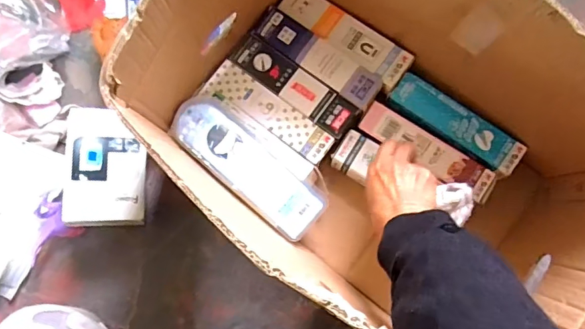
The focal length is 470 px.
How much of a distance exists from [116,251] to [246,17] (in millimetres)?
363

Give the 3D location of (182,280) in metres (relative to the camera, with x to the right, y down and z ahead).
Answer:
(-0.148, 0.156, 0.638)

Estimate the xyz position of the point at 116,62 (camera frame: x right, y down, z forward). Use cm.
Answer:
(-14.9, -8.7, 40.0)

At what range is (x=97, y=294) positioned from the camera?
2.094 ft

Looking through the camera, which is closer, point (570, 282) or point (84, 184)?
point (570, 282)

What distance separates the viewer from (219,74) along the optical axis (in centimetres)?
62.9

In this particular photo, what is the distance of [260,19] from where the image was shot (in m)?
0.637

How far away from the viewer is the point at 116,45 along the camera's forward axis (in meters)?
0.395

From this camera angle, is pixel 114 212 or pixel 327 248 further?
pixel 327 248

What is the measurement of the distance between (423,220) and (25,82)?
587 millimetres

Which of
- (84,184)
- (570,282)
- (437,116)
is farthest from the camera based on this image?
(437,116)

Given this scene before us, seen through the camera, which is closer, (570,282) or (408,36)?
(570,282)

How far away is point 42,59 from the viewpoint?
2.143ft

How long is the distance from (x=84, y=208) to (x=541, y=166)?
0.570 meters

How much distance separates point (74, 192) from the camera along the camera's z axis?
1.836ft

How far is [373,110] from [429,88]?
0.263ft

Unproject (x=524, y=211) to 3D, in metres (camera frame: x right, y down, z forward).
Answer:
(0.320, 0.065, 0.652)

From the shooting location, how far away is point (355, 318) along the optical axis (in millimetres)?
373

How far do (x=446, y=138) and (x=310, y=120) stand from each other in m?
0.182

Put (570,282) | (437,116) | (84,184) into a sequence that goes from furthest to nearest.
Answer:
(437,116) > (84,184) > (570,282)

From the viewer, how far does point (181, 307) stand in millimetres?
635

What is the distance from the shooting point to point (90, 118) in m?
0.578

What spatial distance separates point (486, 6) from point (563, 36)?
7.9 centimetres
